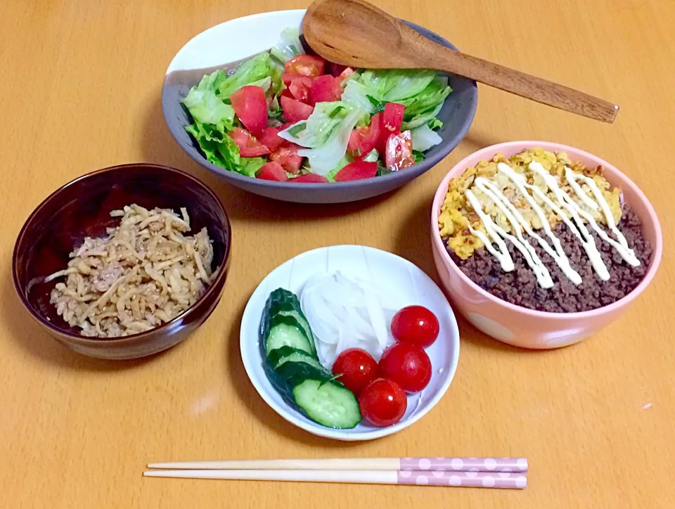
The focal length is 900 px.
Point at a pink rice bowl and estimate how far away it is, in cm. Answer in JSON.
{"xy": [519, 316], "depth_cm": 51.9}
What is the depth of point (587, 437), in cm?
52.5
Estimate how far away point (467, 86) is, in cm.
63.1
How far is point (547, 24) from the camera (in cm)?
76.1
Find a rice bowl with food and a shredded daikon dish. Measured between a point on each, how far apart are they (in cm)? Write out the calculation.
Rice bowl with food: pixel (543, 233), depth ≈ 55.3 cm
Shredded daikon dish: pixel (133, 273), depth ≈ 55.2 cm
Gap in the image plane ≈ 25.3 cm
Depth gap = 55.3 − 55.2 = 0.1 cm
Distance = √(gap in the image plane² + depth gap²) = √(25.3² + 0.1²) = 25.3 cm
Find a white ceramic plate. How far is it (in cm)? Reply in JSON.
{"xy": [379, 275], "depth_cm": 58.5}
